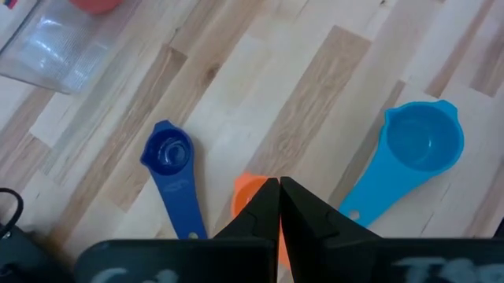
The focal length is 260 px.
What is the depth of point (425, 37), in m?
0.276
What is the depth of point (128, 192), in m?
0.293
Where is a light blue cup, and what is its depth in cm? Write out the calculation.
Position in the image: (420, 145)
Opposite edges: (387, 208), (438, 100)
Apparent size = sqrt((438 - 387)^2 + (208 - 100)^2) = 119 px
Physical size: about 10.9 cm
Depth = focal length * physical size / apparent size = 260 * 10.9 / 119 = 23.8 cm
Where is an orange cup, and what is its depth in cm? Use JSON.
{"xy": [249, 181], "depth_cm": 24.0}
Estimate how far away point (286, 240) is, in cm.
9.2
